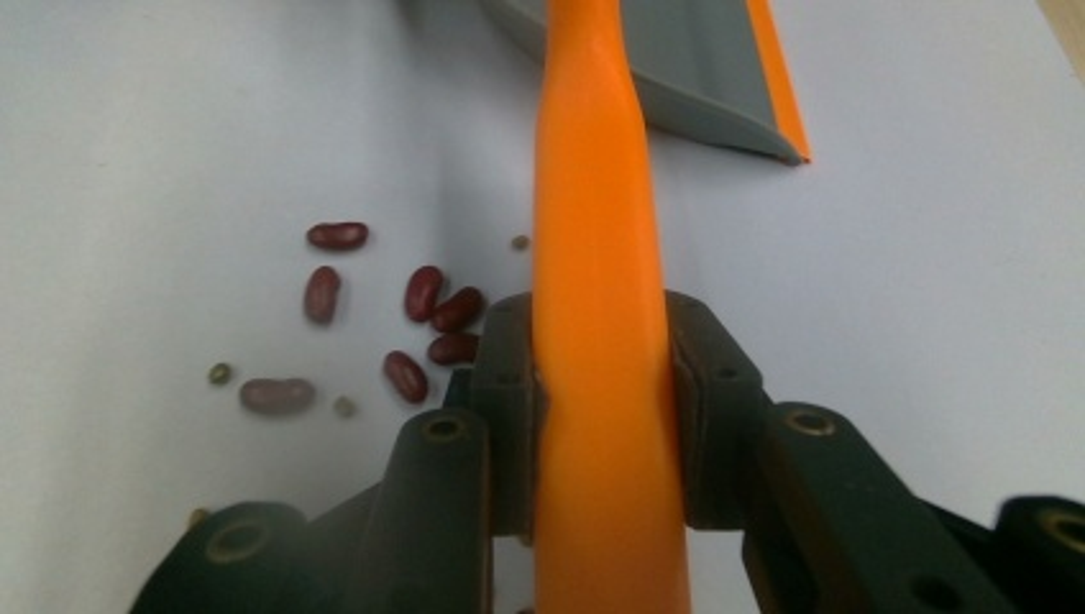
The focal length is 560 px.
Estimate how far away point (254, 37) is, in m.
0.18
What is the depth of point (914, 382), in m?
0.18
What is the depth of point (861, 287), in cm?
18.8
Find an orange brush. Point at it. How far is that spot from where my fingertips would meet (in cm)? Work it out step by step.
Where the fingertips would meet: at (585, 338), depth: about 11.2 cm
Orange brush: at (597, 318), depth: about 8.2 cm
Forward = object depth - fingertip depth = 8.2 - 11.2 = -3.0 cm
Right of the fingertips: about -0.1 cm
Down from the fingertips: about -0.5 cm
Straight-line distance = sqrt(forward^2 + right^2 + down^2) = sqrt((-3.0)^2 + (-0.1)^2 + (-0.5)^2) = 3.0 cm
